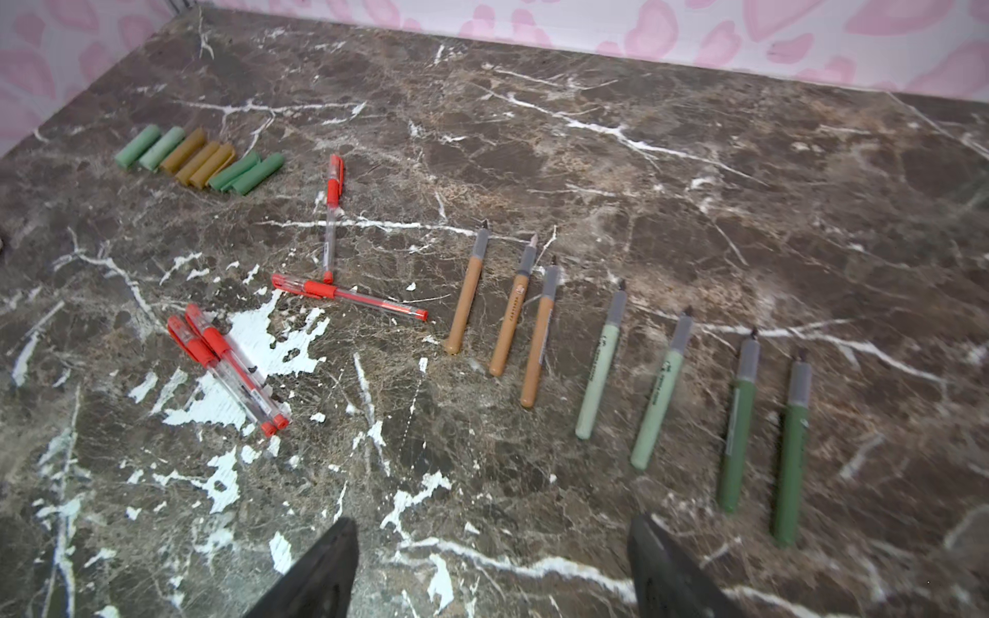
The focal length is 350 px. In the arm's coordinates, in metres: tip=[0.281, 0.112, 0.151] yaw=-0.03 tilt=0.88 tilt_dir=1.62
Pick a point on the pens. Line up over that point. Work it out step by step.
Pens: pixel (505, 326)
Where the gripper would land: (519, 489)
Error right in the picture ~ -0.008 m
Error up in the picture ~ 0.108 m
Picture right, in the arm's axes = (cos(yaw), sin(yaw)) = (cos(-0.03), sin(-0.03)) = (1.000, -0.030)
Picture up, in the arm's axes = (-sin(yaw), cos(yaw)) = (0.030, 1.000)
Move = error right * picture right + error up * picture up = -0.008 * (1.000, -0.030) + 0.108 * (0.030, 1.000) = (-0.005, 0.108) m
Goal = tip + move = (0.281, 0.112) + (-0.005, 0.108) = (0.276, 0.220) m
Length of the move = sqrt((-0.005)**2 + 0.108**2) = 0.108 m
Lined up before the move (within 0.02 m)? 0.108 >= 0.02, so no
